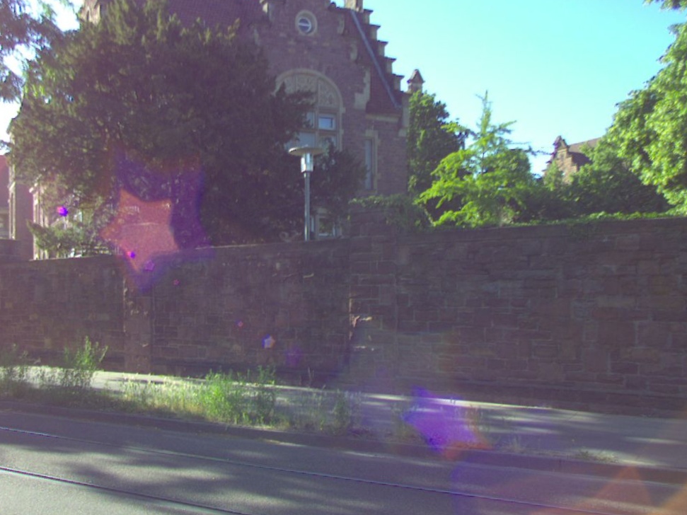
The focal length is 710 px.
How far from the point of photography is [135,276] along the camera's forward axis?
12928mm

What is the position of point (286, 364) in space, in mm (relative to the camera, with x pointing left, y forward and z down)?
(930, 11406, 1686)

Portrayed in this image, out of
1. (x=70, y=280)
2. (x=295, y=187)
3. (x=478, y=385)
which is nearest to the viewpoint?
(x=478, y=385)

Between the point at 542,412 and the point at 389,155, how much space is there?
3086cm

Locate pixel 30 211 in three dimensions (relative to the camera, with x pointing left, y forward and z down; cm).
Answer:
(2968, 6334, -439)

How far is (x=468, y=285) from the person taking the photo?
400 inches

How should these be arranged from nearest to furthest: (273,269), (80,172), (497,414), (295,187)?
(497,414), (273,269), (80,172), (295,187)

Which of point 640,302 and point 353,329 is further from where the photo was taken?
point 353,329

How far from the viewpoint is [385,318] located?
419 inches

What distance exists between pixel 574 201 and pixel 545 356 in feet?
242

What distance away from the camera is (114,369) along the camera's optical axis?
13040 mm

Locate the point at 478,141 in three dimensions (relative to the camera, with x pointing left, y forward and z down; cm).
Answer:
(-802, 4666, -696)

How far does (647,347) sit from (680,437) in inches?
62.2

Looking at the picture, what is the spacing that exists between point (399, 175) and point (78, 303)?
2763 cm

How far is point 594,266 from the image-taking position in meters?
9.54

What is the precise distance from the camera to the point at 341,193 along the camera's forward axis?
67.7ft

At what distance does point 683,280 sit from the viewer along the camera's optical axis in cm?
908

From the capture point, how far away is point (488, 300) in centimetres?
1006

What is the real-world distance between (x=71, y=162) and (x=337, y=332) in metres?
10.7

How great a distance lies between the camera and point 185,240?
64.8 feet

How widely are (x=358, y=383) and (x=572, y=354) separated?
2.91 metres

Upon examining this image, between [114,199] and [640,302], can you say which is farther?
[114,199]

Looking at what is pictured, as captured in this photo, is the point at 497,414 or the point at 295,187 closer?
the point at 497,414
